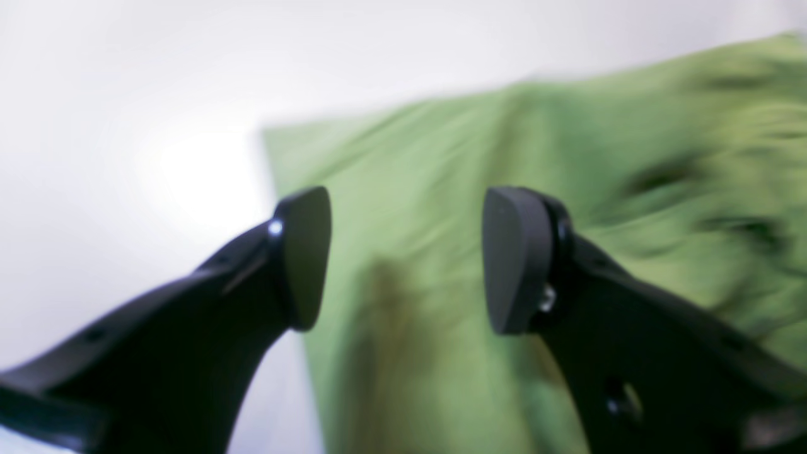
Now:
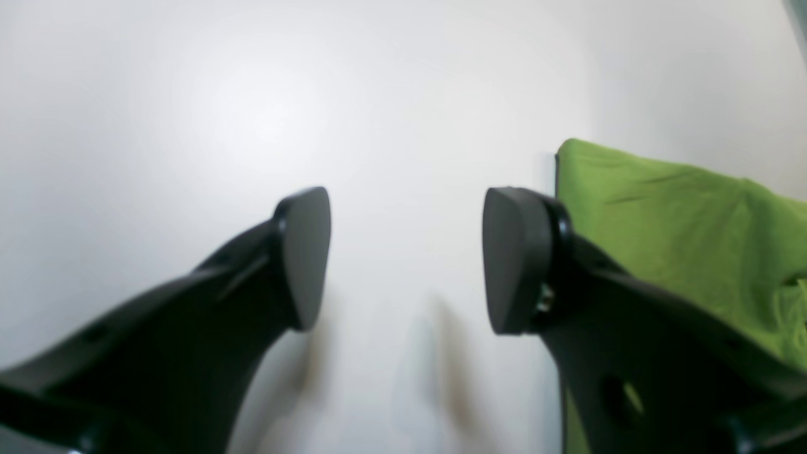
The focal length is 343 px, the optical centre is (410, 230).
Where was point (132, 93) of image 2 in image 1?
out of view
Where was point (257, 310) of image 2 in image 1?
on the gripper
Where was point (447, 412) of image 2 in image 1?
out of view
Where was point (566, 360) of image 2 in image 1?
on the gripper
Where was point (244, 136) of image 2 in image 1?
out of view
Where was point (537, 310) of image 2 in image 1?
on the gripper
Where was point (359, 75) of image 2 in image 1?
out of view
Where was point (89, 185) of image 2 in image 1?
out of view
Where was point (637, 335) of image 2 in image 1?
on the gripper
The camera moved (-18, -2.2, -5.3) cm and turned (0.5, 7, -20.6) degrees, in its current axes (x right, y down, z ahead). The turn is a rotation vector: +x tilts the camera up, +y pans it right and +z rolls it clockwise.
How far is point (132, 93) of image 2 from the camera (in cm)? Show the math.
Match in image 1: out of view, so can't triangulate
Estimated depth ≈ 15.8 cm
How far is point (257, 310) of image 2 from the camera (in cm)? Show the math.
Match in image 1: it moves with the camera, so can't triangulate
Estimated depth ≈ 7.9 cm
